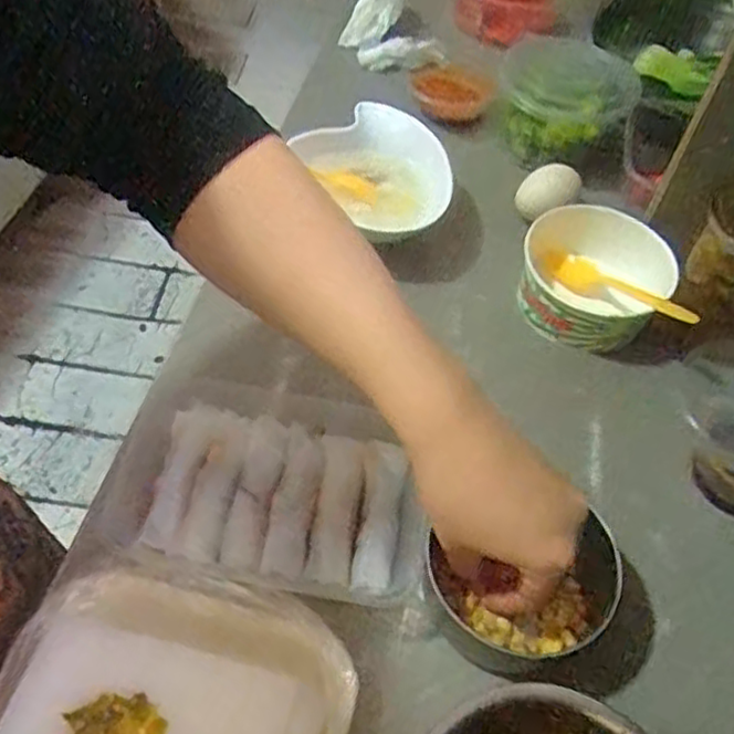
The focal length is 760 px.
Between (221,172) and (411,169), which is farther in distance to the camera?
(411,169)

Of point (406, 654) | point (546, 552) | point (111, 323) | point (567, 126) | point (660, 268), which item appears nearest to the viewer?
point (546, 552)

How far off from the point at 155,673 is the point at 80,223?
1.541m

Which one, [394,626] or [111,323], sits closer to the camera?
[394,626]

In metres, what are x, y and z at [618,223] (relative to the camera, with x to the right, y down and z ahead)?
(0.180, -0.103, 0.544)

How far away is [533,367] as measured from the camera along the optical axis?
1.734 feet

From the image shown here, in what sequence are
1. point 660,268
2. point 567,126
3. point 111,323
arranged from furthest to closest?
point 111,323 > point 567,126 > point 660,268

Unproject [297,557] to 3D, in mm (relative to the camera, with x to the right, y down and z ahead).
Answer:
(-37, 103, 411)

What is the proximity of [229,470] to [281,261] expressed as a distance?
0.455ft

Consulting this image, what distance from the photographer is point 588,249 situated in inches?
21.69

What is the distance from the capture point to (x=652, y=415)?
1.599 ft

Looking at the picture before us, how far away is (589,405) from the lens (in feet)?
1.661

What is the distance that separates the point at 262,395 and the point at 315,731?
0.191 m

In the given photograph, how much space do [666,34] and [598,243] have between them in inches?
12.29

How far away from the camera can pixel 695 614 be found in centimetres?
42.6

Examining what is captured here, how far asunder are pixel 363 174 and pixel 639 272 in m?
0.213

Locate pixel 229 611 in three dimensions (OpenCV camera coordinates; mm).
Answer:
(-69, 123, 381)

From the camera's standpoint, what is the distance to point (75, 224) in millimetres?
1695

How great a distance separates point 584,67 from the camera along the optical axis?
23.12 inches

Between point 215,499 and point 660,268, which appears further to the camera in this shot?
point 660,268

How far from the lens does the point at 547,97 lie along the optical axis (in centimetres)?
57.7

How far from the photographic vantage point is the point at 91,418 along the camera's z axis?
4.778 feet

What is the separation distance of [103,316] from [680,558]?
1387mm
